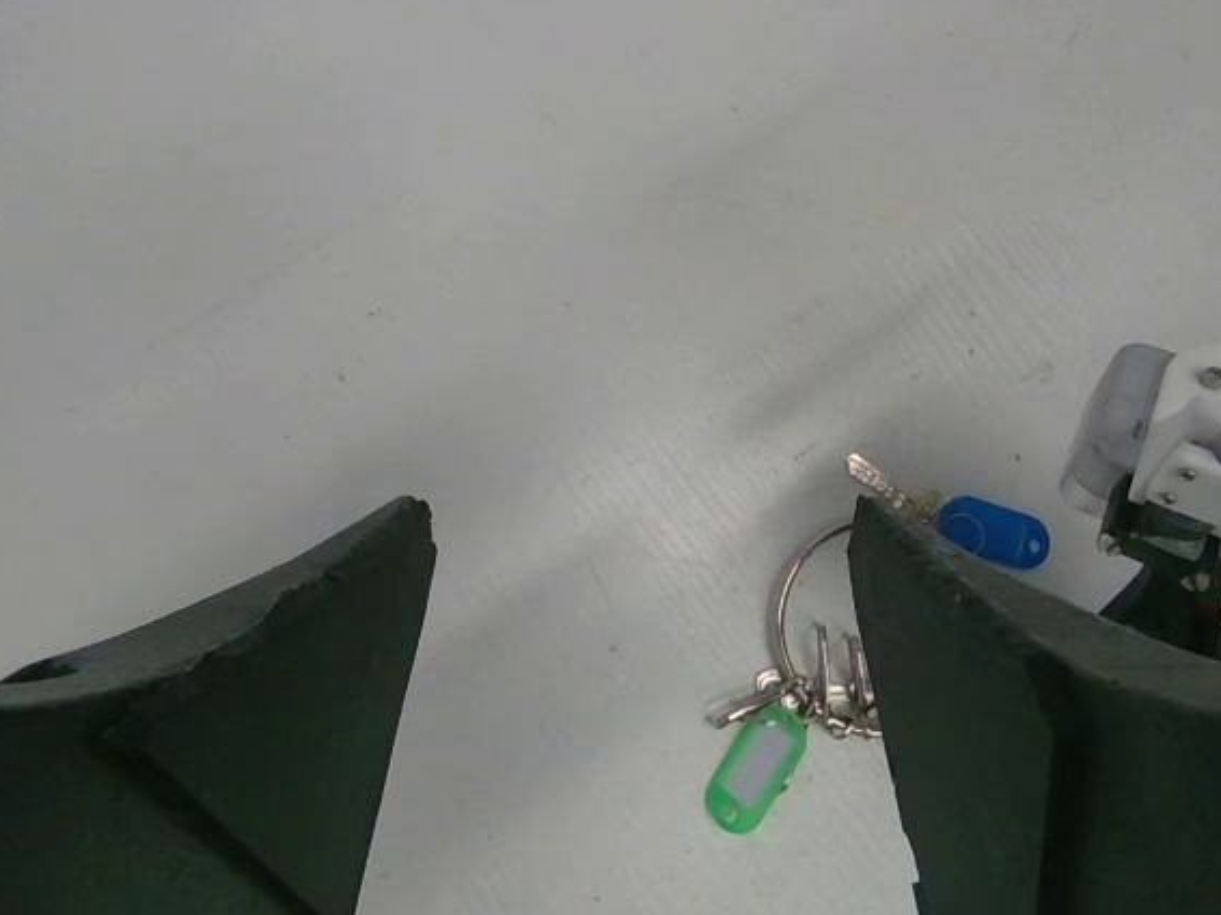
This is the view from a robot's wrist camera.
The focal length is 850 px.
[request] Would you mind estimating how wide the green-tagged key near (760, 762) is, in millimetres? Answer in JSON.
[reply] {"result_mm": 24}
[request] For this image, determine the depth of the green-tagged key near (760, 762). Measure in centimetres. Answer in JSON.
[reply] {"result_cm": 31.4}
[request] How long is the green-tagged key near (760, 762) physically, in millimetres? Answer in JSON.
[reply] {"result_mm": 48}
